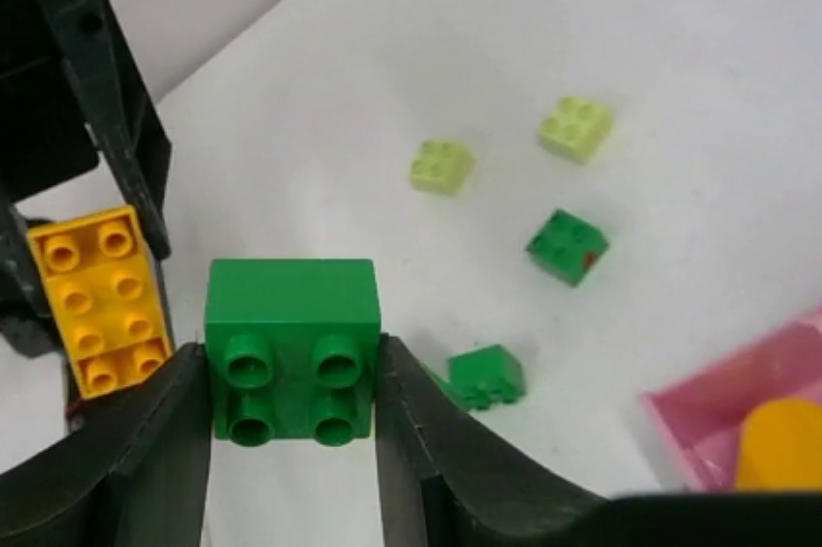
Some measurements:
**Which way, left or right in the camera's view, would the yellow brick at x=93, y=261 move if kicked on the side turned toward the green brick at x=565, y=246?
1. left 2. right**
1

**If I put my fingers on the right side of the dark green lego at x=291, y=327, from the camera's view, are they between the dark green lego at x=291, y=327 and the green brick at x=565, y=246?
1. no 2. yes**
2

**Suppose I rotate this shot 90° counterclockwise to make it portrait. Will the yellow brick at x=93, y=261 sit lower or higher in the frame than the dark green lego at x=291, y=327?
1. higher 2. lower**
2

